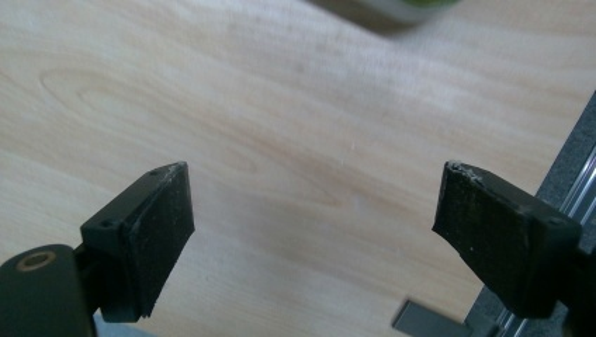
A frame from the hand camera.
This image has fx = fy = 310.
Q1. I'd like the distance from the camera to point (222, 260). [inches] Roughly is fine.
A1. That's 7 inches.

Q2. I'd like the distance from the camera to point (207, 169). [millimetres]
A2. Roughly 171 millimetres.

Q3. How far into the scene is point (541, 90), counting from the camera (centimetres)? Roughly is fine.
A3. I'd say 16 centimetres.

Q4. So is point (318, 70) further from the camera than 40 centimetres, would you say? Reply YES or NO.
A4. NO.

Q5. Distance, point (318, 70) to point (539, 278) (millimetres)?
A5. About 127 millimetres apart.

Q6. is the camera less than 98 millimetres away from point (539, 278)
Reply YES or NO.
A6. YES.

